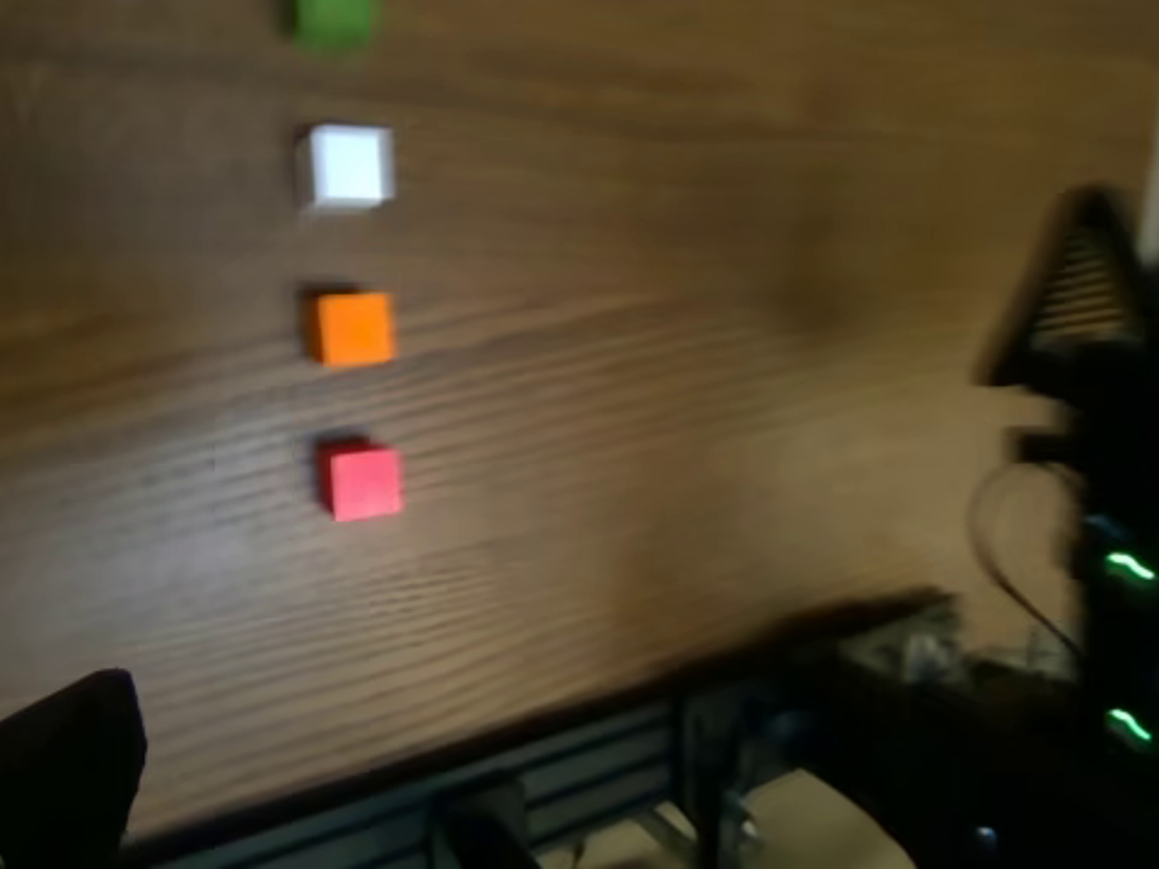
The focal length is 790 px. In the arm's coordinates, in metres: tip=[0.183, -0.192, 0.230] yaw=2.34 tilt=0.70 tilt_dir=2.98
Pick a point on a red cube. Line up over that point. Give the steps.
Red cube: pixel (360, 467)
Spot straight below the gripper: (194, 486)
Gap right in the image ~ 0.061 m
Gap up in the image ~ 0.007 m
Image right, in the arm's axes = (cos(yaw), sin(yaw)) = (cos(2.34), sin(2.34)) = (-0.696, 0.718)
Image up, in the arm's axes = (-sin(yaw), cos(yaw)) = (-0.718, -0.696)
Move = gap right * image right + gap up * image up = 0.061 * (-0.696, 0.718) + 0.007 * (-0.718, -0.696) = (-0.047, 0.039) m
Target = tip + move = (0.183, -0.192) + (-0.047, 0.039) = (0.136, -0.153) m
Length of the move = sqrt((-0.047)**2 + 0.039**2) = 0.061 m
Already lined up (within 0.02 m)? 0.061 >= 0.02, so no
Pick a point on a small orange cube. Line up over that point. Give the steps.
Small orange cube: pixel (356, 317)
Spot straight below the gripper: (194, 486)
Gap right in the image ~ 0.058 m
Gap up in the image ~ 0.066 m
Image right, in the arm's axes = (cos(yaw), sin(yaw)) = (cos(2.34), sin(2.34)) = (-0.696, 0.718)
Image up, in the arm's axes = (-sin(yaw), cos(yaw)) = (-0.718, -0.696)
Move = gap right * image right + gap up * image up = 0.058 * (-0.696, 0.718) + 0.066 * (-0.718, -0.696) = (-0.088, -0.004) m
Target = tip + move = (0.183, -0.192) + (-0.088, -0.004) = (0.095, -0.196) m
Length of the move = sqrt((-0.088)**2 + (-0.004)**2) = 0.088 m
Already lined up (within 0.02 m)? 0.088 >= 0.02, so no
